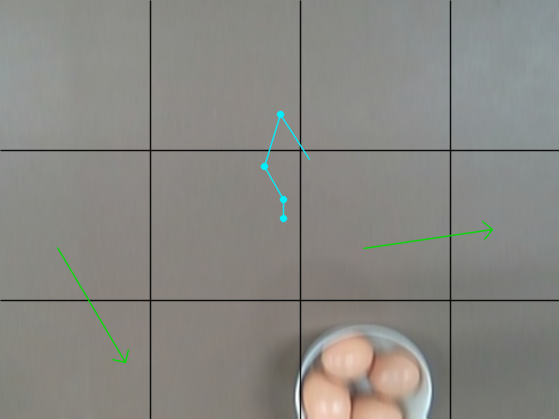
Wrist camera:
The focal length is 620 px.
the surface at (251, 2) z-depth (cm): 53.9
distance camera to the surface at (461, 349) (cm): 59.1
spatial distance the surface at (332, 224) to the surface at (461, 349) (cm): 17.1
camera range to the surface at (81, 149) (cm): 53.0
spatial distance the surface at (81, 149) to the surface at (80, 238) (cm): 8.0
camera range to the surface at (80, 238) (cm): 53.7
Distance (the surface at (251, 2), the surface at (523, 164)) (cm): 28.3
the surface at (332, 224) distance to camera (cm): 56.5
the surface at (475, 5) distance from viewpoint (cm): 56.4
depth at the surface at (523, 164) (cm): 58.3
